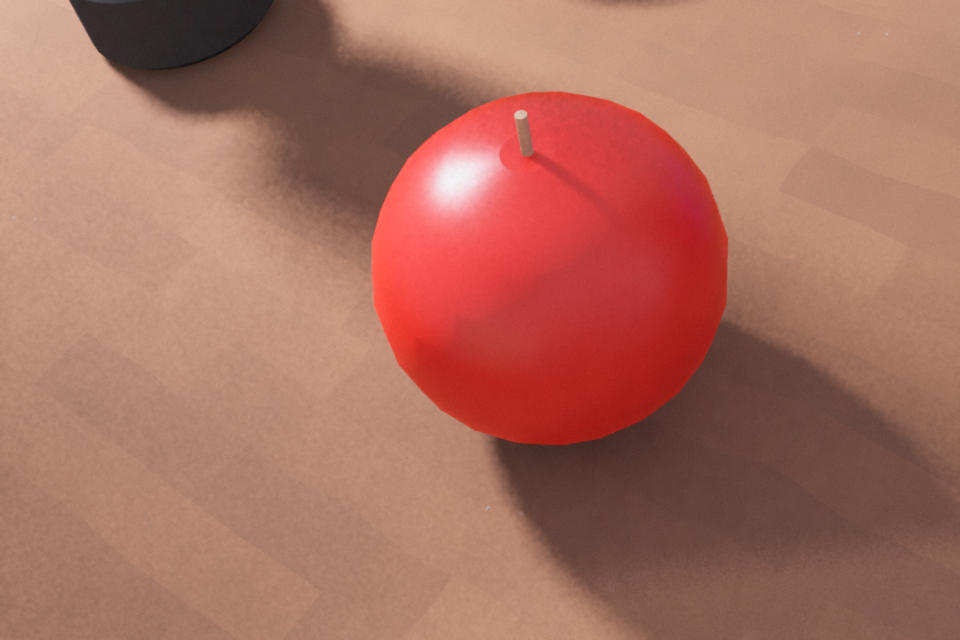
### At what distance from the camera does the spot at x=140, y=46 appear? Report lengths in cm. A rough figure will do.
About 37 cm

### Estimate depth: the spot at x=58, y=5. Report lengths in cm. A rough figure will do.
About 42 cm

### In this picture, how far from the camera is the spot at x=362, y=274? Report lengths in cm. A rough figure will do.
About 31 cm

